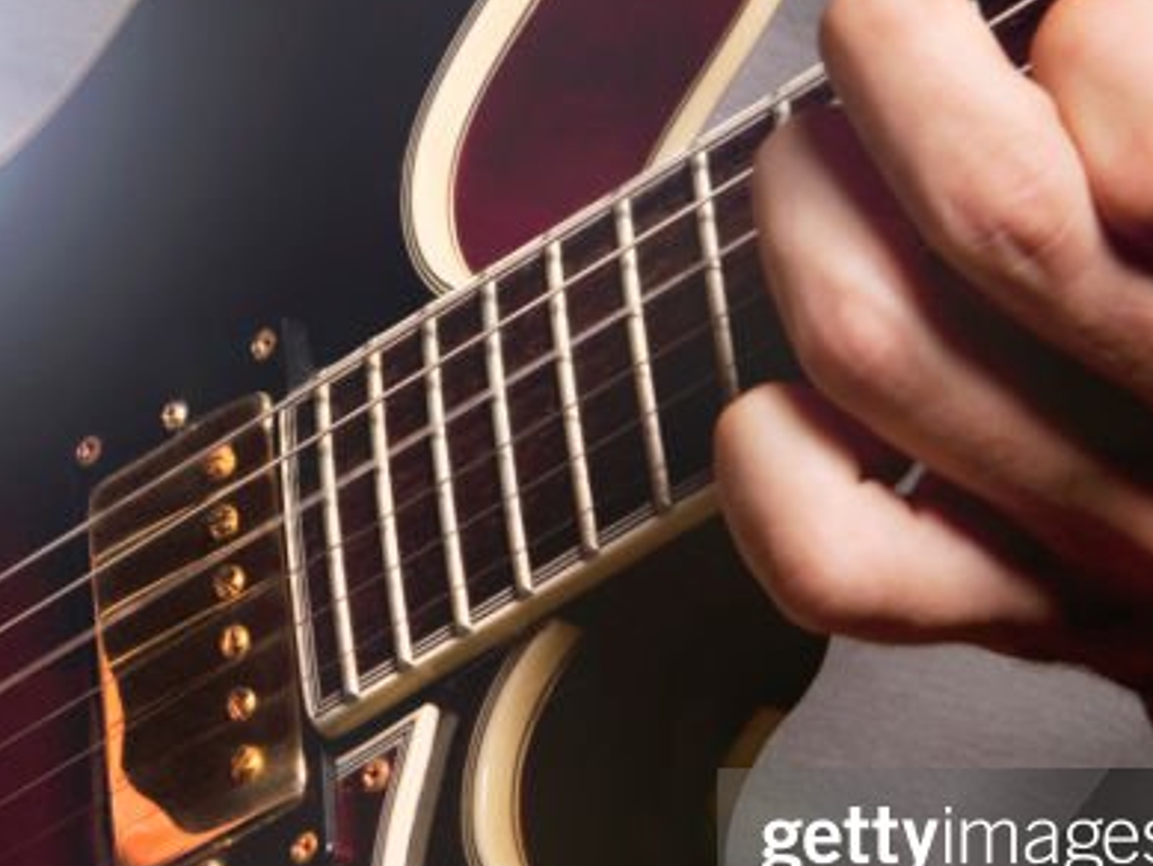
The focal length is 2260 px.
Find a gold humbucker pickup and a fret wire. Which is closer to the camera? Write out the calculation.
Gold humbucker pickup: pixel (194, 642), depth ≈ 39.9 cm
Fret wire: pixel (570, 401), depth ≈ 35.2 cm
Comparison: 35.2 < 39.9
Closer: fret wire
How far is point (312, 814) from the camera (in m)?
0.38
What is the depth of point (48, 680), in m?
0.42
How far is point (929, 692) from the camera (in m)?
0.48
